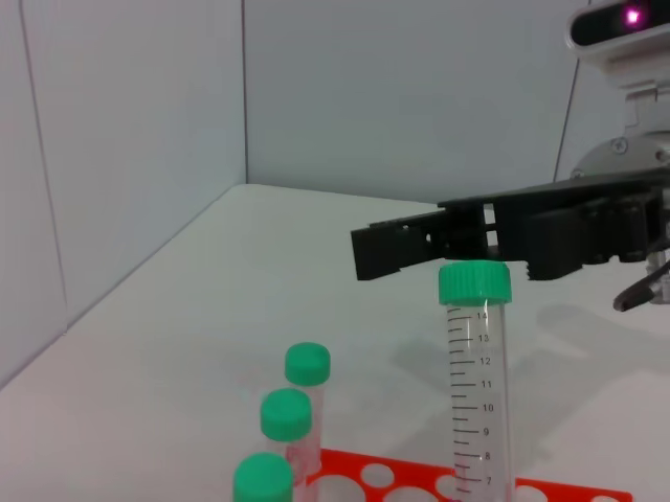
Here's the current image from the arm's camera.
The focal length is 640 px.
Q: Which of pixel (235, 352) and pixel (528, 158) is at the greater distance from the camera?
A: pixel (528, 158)
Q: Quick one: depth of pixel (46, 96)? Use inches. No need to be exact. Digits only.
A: 17
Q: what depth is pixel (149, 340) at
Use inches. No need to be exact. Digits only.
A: 19
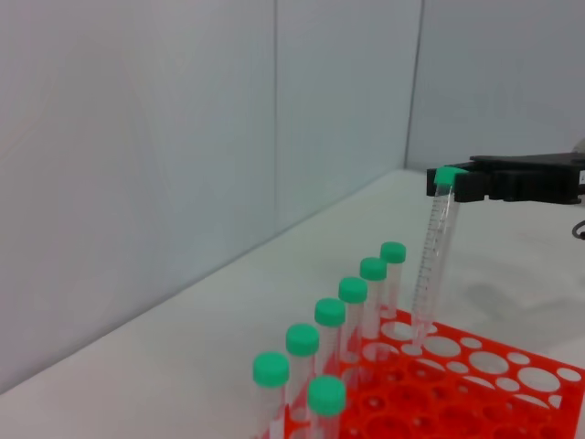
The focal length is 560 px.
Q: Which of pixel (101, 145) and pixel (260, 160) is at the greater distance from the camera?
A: pixel (260, 160)
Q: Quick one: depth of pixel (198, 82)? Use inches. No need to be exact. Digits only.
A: 22
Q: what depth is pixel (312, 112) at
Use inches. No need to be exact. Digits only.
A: 28
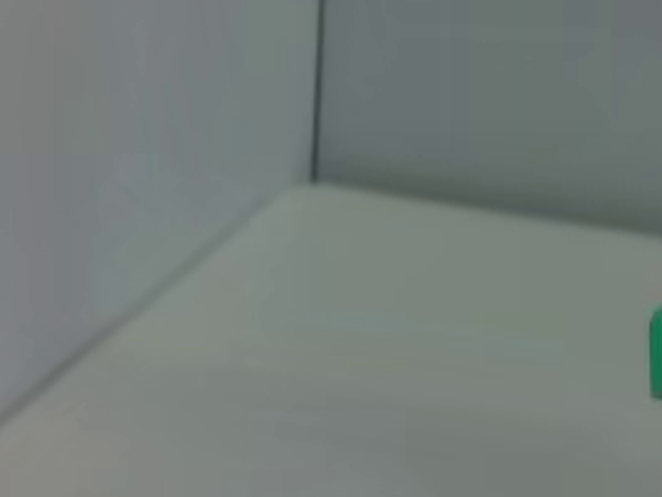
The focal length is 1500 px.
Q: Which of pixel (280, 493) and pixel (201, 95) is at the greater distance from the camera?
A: pixel (201, 95)
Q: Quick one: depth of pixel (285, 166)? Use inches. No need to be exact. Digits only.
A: 33
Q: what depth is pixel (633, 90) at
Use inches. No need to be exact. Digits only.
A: 32
